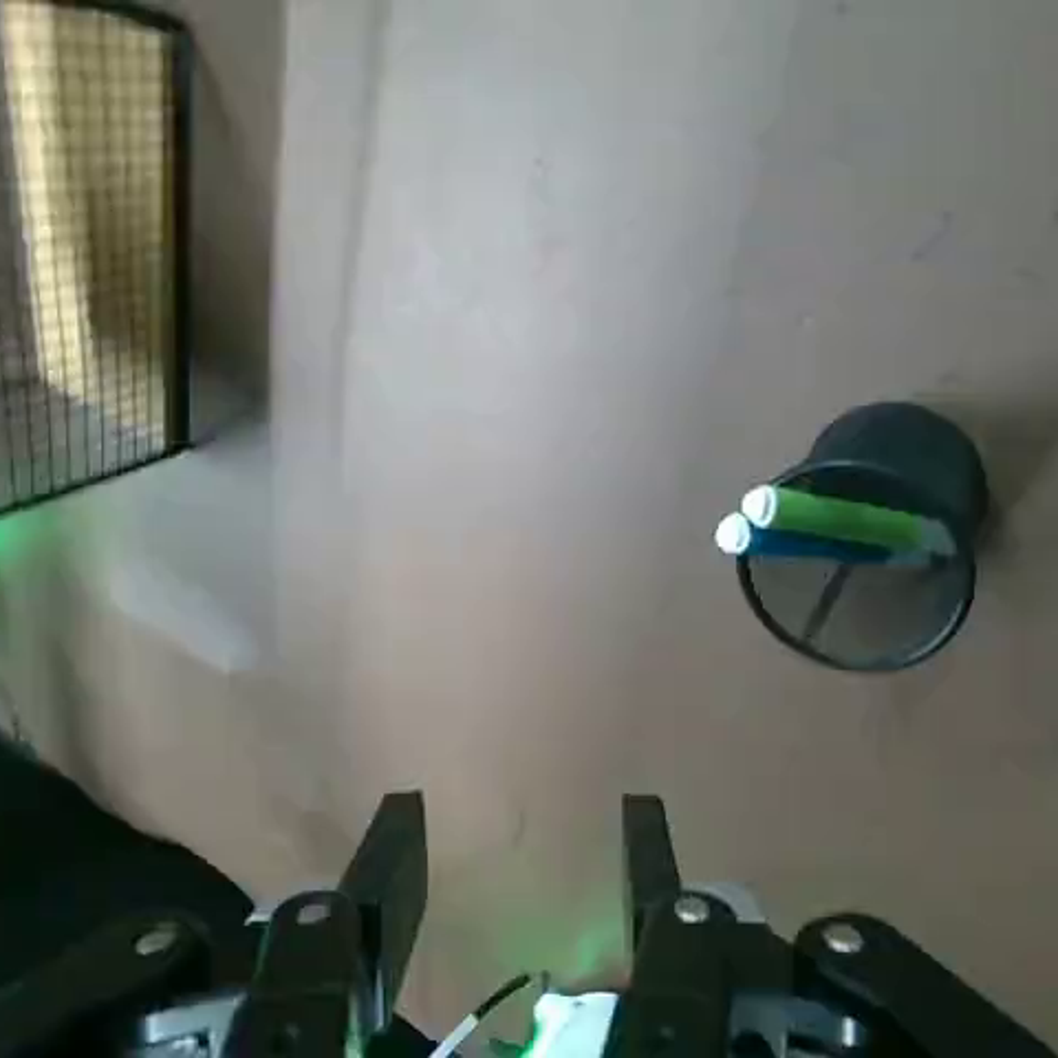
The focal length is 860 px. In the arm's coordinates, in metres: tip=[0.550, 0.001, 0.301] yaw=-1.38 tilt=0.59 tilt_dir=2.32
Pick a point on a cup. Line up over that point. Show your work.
Cup: pixel (922, 463)
Going straight down, the gripper lands at: (835, 467)
Error right in the picture ≈ 0.029 m
Error up in the picture ≈ -0.002 m
Picture right, in the arm's axes = (cos(yaw), sin(yaw)) = (cos(-1.38), sin(-1.38)) = (0.190, -0.982)
Picture up, in the arm's axes = (-sin(yaw), cos(yaw)) = (0.982, 0.190)
Move = error right × picture right + error up × picture up = 0.029 × (0.190, -0.982) + (-0.002) × (0.982, 0.190) = (0.004, -0.029) m
Goal = tip + move = (0.550, 0.001) + (0.004, -0.029) = (0.554, -0.028) m
Distance to move = √(0.004² + (-0.029)²) = 0.029 m
Lined up to begin with (within 0.02 m)? 0.029 ≥ 0.02, so no
